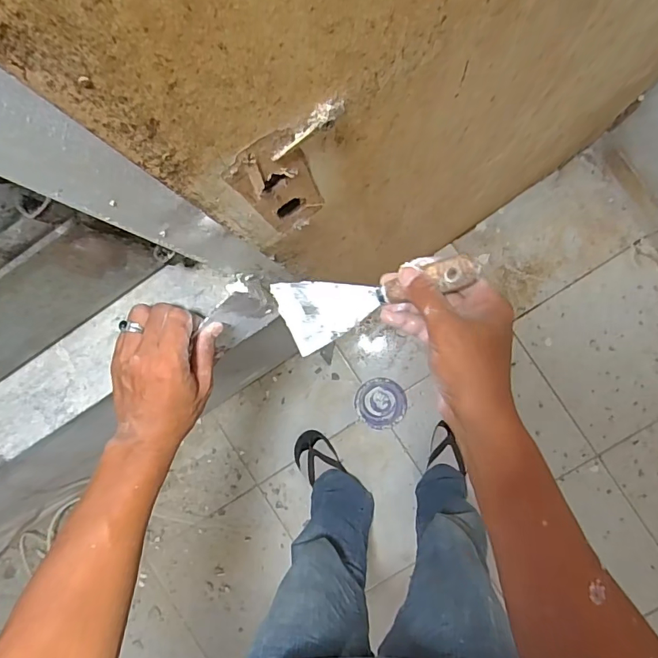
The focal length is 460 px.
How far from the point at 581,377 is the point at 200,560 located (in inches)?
45.95

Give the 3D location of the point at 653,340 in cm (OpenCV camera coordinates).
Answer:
(82.5, 3.0, 117.9)

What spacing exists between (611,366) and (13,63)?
1.349 meters

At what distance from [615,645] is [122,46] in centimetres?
37.8

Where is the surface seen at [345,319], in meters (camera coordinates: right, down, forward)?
(0.014, -0.008, 0.411)

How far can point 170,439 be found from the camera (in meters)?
0.405

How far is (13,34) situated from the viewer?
121mm

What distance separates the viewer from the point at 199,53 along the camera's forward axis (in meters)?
0.160

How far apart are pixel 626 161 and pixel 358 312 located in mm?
1001

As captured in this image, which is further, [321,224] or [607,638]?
[321,224]

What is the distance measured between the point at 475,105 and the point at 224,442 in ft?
3.741

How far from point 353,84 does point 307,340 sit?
9.47 inches

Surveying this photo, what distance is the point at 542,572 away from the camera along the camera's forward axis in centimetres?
28.7

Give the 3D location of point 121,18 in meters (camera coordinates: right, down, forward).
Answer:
(-0.058, -0.086, 0.133)

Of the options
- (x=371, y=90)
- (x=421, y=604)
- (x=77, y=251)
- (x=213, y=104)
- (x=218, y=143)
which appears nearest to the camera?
(x=213, y=104)

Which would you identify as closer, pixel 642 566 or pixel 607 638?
pixel 607 638

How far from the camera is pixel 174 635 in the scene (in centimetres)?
130.6

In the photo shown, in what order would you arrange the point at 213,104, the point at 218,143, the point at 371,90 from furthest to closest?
the point at 371,90 > the point at 218,143 > the point at 213,104

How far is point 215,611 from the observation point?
1293mm

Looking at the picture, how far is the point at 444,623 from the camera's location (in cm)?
54.4

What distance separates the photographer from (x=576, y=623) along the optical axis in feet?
0.893

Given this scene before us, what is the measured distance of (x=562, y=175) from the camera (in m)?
1.196

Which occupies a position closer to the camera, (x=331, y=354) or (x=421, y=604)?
(x=421, y=604)
